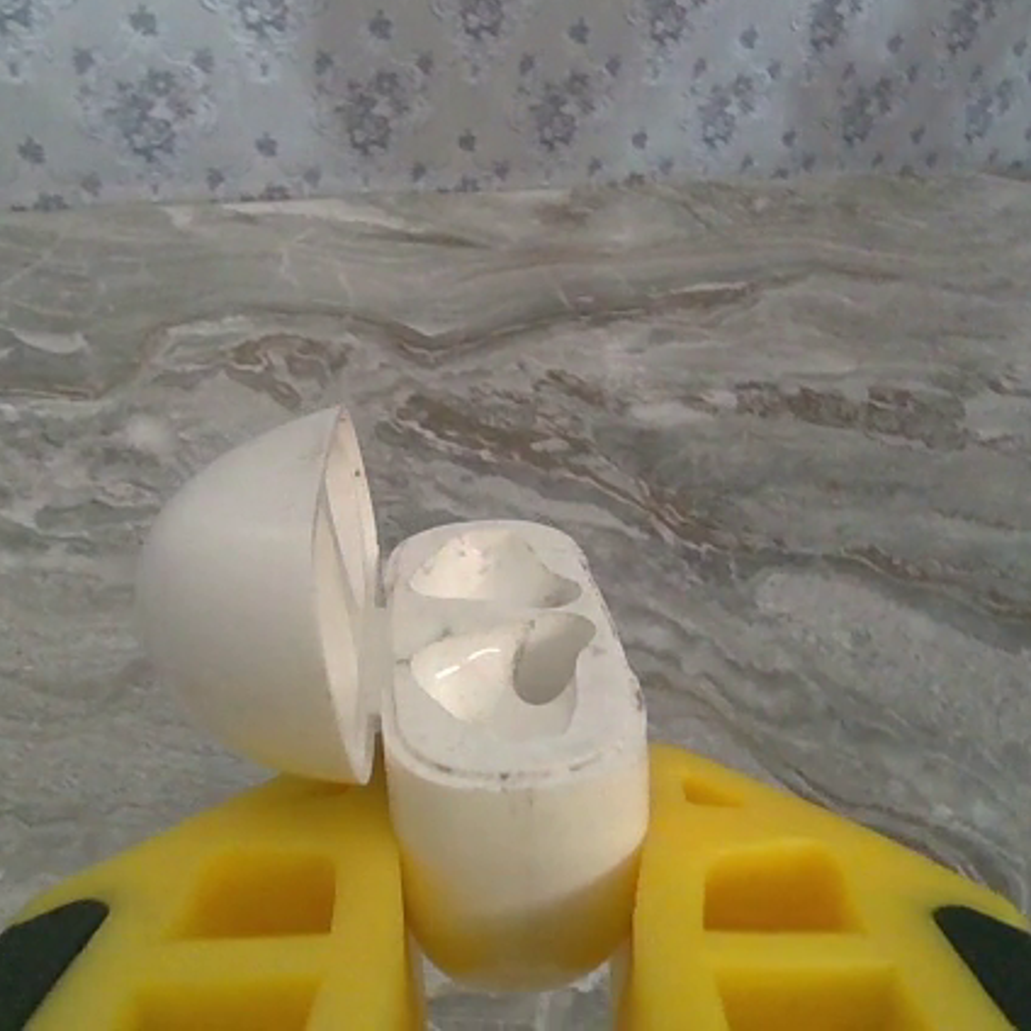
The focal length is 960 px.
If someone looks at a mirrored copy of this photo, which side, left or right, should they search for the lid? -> right
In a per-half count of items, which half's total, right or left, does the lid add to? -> left
